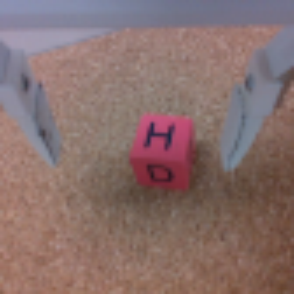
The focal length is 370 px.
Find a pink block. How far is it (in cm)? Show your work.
Pixel: (162, 152)
Edges: (162, 117), (162, 187)
Span in the image = 187 − 117 = 70 px
Real span ≈ 4.6 cm
Depth = focal length × real span ÷ span in the image = 370 × 4.6 ÷ 70 = 24.3 cm
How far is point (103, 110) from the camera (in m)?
0.30
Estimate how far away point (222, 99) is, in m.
0.29
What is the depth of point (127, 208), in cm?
24.4
